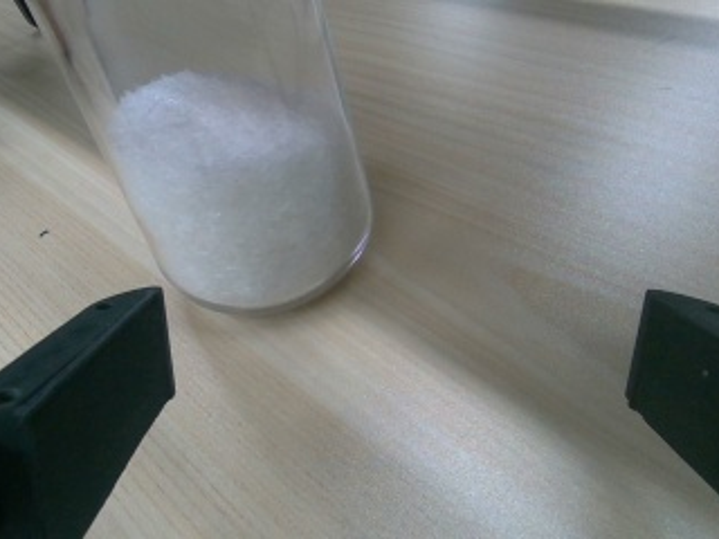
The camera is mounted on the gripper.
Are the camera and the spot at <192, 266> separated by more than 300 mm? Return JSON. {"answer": false}
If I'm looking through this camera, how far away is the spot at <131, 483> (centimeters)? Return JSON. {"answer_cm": 10.9}
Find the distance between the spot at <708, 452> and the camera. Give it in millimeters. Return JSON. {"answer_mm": 71}
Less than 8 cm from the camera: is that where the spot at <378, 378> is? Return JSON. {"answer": false}
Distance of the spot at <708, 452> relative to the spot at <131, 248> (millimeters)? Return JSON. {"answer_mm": 155}
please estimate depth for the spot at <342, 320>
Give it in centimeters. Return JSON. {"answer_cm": 13.0}
